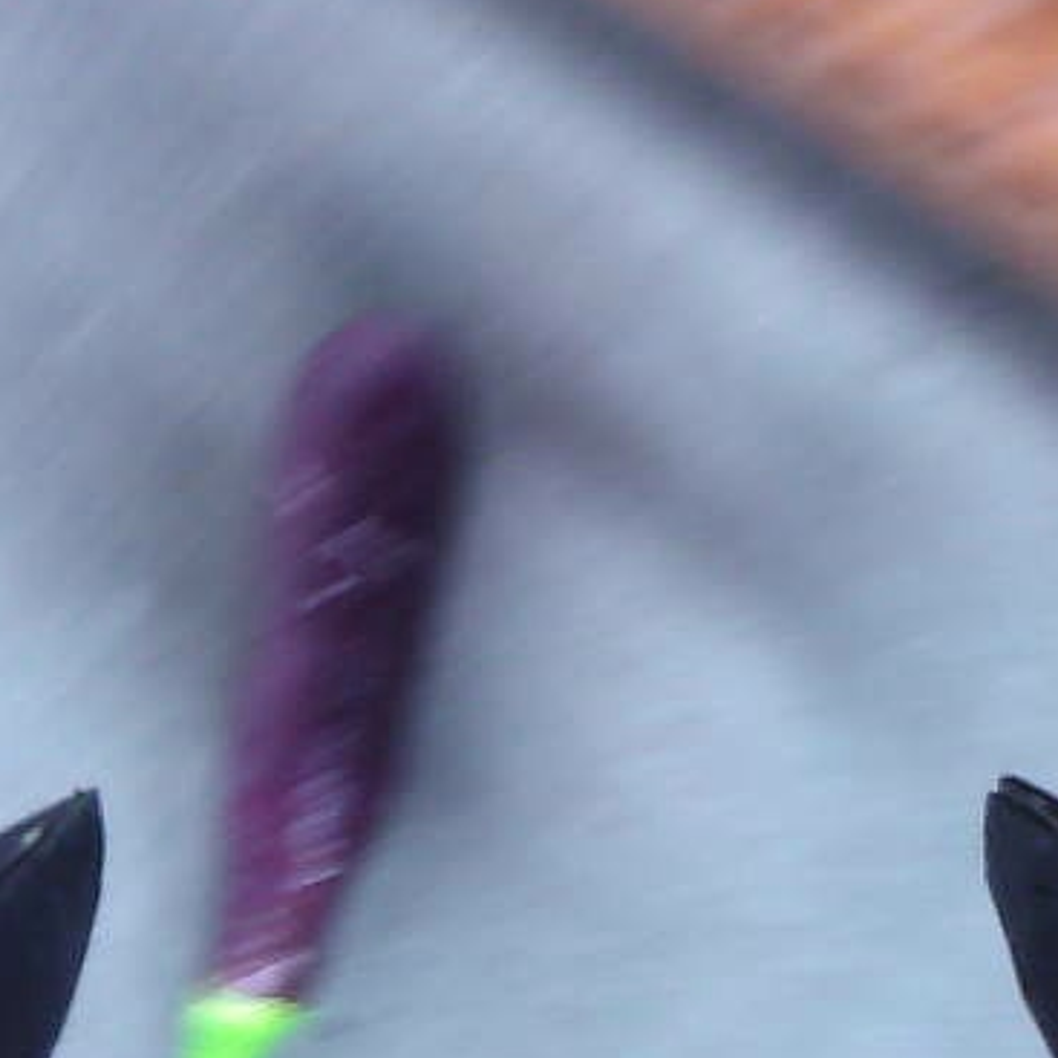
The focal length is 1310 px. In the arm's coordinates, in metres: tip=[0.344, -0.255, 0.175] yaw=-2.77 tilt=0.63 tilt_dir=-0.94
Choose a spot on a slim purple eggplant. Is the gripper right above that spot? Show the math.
Slim purple eggplant: pixel (364, 468)
Where the gripper would land: (689, 866)
Offset right in the image: about -0.064 m
Offset up in the image: about 0.084 m
Image right, in the arm's axes = (cos(yaw), sin(yaw)) = (cos(-2.77), sin(-2.77)) = (-0.932, -0.363)
Image up, in the arm's axes = (-sin(yaw), cos(yaw)) = (0.363, -0.932)
Move = offset right * image right + offset up * image up = -0.064 * (-0.932, -0.363) + 0.084 * (0.363, -0.932) = (0.090, -0.055) m
Goal = tip + move = (0.344, -0.255) + (0.090, -0.055) = (0.434, -0.310) m
Distance to move = sqrt(0.090^2 + (-0.055)^2) = 0.105 m
Lined up (within 0.02 m)? 0.105 >= 0.02, so no
